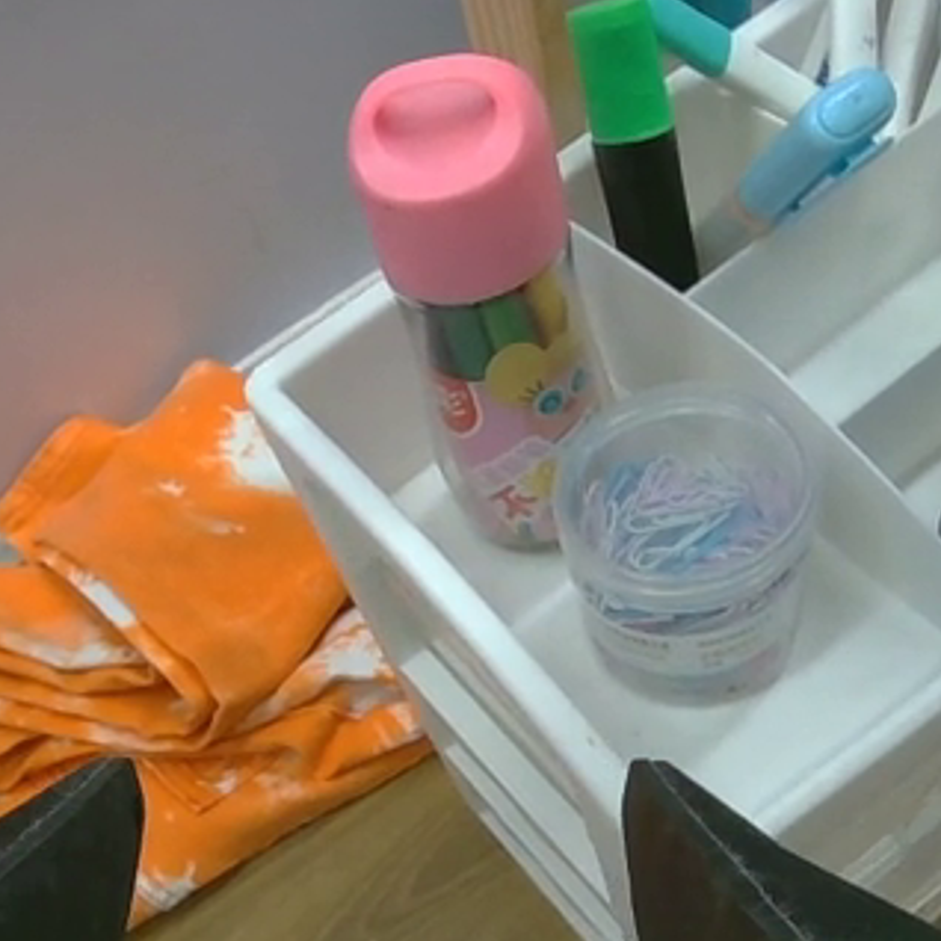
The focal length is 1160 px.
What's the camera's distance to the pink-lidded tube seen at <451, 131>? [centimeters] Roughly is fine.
23cm
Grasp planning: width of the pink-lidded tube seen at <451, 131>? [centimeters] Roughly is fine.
4cm
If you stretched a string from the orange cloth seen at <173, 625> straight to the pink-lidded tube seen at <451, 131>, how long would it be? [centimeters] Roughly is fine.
32cm
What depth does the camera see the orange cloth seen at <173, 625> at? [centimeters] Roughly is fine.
51cm
